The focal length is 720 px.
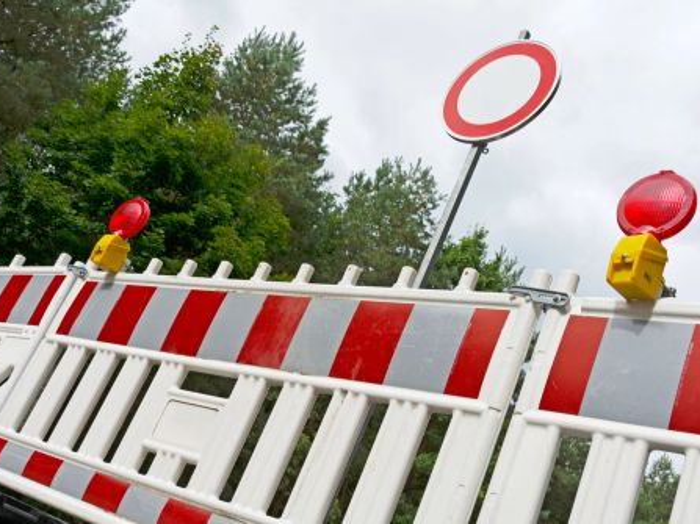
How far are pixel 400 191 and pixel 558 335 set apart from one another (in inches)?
1231

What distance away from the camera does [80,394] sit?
3.75 metres

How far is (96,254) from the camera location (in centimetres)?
452

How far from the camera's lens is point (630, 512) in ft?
6.89

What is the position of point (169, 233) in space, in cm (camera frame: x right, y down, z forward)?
(-474, -74, 1882)

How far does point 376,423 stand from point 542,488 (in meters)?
23.1

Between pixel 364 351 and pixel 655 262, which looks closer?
pixel 655 262

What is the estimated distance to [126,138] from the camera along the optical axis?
18.1 m

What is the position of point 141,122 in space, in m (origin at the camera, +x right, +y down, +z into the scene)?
(-5.31, -3.55, 18.22)

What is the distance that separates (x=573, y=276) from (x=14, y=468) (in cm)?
293

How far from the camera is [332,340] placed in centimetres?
315

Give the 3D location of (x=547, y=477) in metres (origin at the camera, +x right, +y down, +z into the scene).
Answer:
(0.64, 0.70, 2.31)

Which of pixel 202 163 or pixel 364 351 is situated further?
pixel 202 163

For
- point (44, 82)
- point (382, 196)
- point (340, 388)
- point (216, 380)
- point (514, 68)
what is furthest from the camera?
point (382, 196)

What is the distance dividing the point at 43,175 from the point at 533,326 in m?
17.5

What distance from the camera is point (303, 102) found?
32.7 metres

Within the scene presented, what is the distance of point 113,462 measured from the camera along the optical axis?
333cm

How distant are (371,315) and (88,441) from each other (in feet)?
5.20

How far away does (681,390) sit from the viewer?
221 centimetres

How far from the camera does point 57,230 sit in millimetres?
17117

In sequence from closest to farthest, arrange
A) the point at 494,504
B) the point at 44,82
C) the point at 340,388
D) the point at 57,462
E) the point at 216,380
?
1. the point at 494,504
2. the point at 340,388
3. the point at 57,462
4. the point at 216,380
5. the point at 44,82

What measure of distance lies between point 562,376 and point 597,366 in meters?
0.12
